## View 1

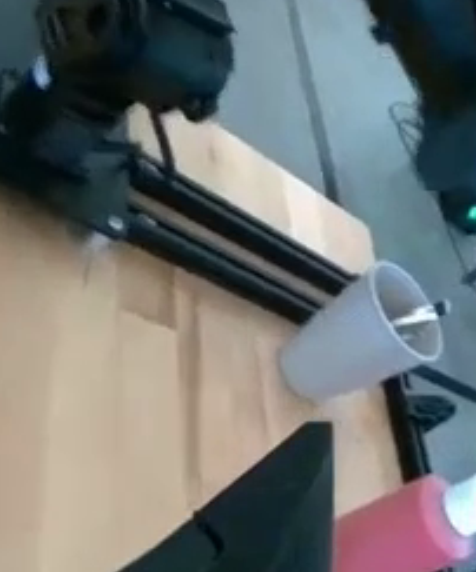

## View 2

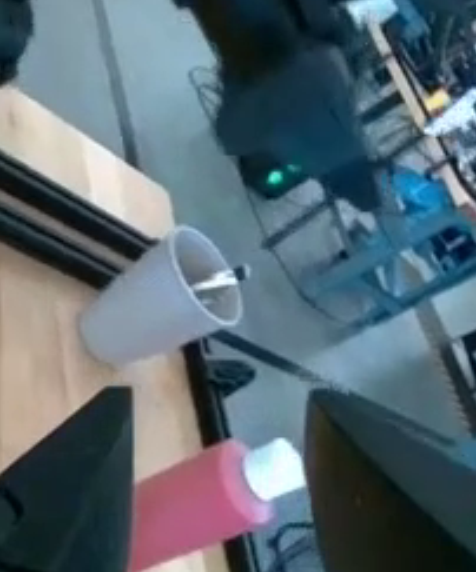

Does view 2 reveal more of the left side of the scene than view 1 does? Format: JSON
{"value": "no"}
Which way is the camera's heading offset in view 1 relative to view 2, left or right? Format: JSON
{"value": "left"}
